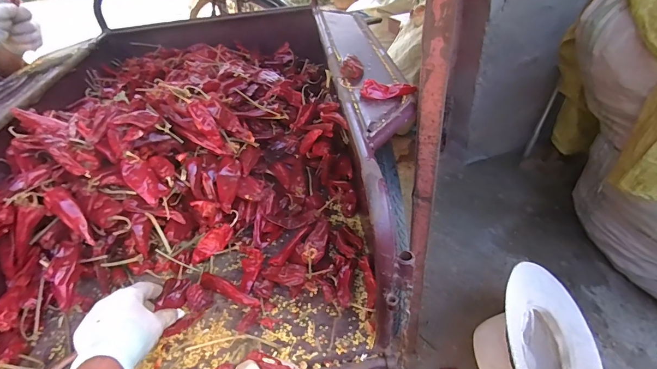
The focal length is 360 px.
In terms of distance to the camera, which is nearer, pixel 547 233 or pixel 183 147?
pixel 183 147

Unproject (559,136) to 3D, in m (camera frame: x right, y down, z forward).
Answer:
(0.704, -0.146, 1.083)

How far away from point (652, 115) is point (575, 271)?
471 mm

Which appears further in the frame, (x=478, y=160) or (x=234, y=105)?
(x=478, y=160)

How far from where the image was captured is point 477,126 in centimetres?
119.1

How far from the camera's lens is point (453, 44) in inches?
45.13

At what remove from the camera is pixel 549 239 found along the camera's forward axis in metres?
1.024

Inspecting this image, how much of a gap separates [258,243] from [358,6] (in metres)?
1.907

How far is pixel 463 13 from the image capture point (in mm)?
1076

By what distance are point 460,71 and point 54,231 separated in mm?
1153

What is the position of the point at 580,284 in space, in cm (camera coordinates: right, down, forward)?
(63.4, 25.3, 89.4)

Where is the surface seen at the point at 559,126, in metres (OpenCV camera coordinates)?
(0.700, -0.175, 1.076)

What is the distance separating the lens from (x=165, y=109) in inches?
21.47

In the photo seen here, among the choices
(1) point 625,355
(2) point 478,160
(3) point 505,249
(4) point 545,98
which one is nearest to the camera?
(1) point 625,355

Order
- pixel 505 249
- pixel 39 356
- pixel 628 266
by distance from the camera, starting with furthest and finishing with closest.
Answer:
pixel 505 249 > pixel 628 266 > pixel 39 356

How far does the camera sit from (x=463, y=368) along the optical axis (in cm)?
76.7

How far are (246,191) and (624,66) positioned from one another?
0.721 m

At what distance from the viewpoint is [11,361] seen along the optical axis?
45.3 cm

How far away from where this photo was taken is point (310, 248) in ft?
1.707

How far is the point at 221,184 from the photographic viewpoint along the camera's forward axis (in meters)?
0.554

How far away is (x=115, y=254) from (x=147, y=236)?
0.070m

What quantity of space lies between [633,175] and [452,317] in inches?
18.31

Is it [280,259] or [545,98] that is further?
[545,98]
